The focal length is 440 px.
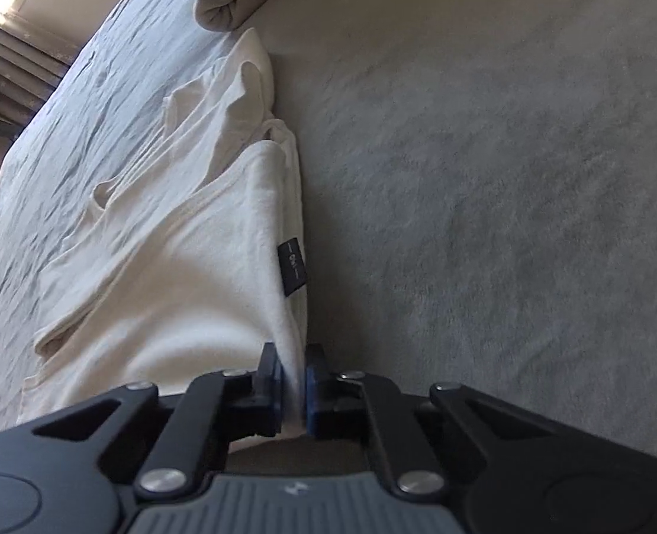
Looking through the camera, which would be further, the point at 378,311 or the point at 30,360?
the point at 30,360

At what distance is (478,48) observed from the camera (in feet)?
0.601

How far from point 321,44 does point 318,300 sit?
0.181m

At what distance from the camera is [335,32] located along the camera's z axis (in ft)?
0.869

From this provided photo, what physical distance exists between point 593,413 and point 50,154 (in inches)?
41.49

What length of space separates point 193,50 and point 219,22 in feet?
0.215

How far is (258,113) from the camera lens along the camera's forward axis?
9.04 inches

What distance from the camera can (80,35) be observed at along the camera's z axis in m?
2.001

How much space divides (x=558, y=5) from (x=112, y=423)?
228mm

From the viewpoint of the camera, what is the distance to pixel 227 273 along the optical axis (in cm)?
17.6

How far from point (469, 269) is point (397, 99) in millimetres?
100

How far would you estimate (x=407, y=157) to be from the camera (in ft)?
0.621

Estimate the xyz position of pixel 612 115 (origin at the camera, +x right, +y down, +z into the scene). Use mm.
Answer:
(107, -54, 132)

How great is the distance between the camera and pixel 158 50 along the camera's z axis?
0.527m

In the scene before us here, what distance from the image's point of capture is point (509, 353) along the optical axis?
0.134m

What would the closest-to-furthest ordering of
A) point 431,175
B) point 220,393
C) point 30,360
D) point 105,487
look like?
point 105,487 → point 220,393 → point 431,175 → point 30,360

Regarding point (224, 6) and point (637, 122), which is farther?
point (224, 6)

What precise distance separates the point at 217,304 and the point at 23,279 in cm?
61.8

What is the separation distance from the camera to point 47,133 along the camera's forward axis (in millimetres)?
1010

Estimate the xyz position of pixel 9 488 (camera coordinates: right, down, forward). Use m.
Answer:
(-0.045, 0.033, 0.045)

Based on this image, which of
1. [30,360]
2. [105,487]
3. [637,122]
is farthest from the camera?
[30,360]

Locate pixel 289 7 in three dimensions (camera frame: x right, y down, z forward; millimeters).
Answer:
(-30, -217, 323)

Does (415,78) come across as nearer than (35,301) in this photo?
Yes
